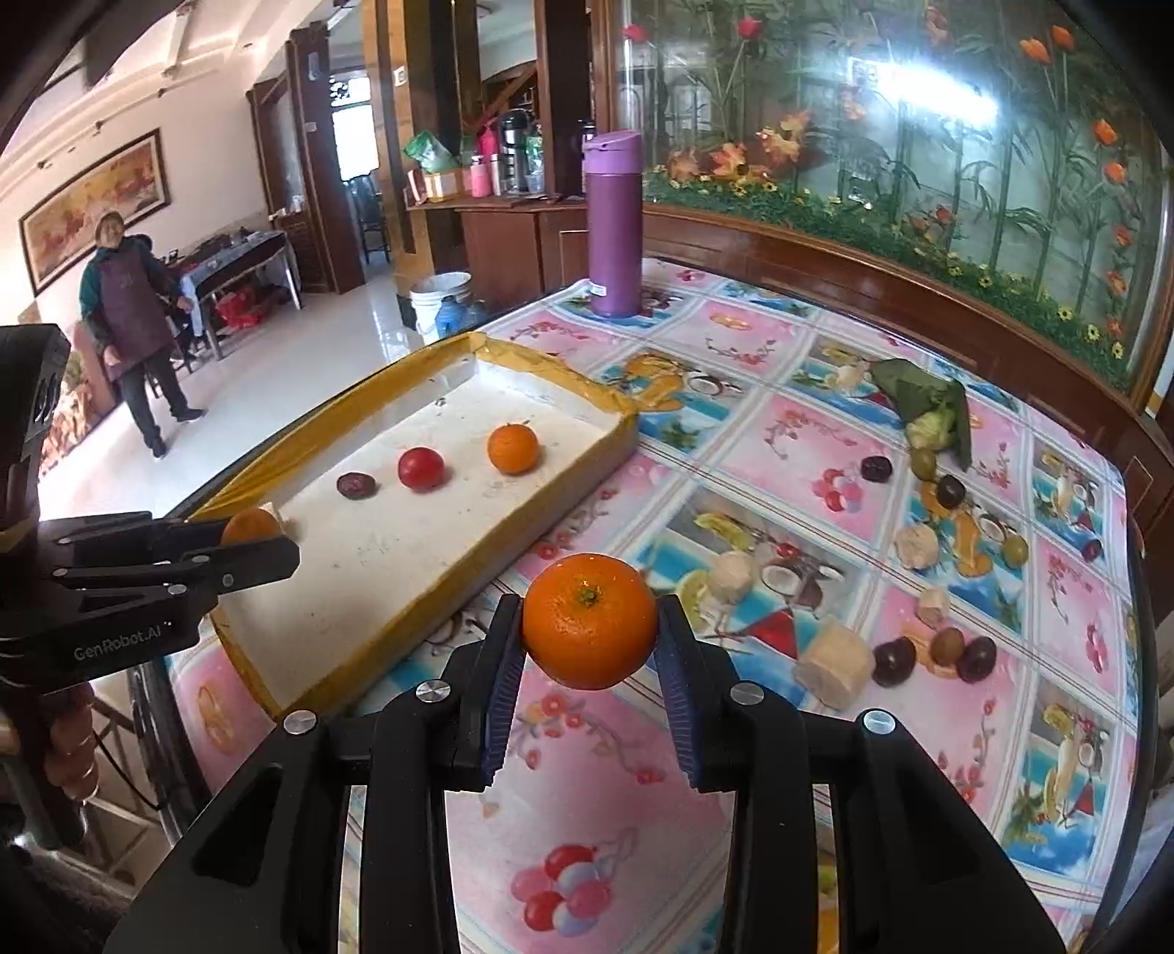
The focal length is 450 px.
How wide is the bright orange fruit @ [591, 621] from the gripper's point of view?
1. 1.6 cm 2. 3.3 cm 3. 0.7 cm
2.
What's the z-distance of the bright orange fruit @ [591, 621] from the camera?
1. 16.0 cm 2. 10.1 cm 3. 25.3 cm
2.
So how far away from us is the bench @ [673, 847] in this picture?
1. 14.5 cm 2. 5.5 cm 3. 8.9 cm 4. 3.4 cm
1.
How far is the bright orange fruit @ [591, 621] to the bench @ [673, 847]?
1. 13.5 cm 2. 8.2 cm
1.
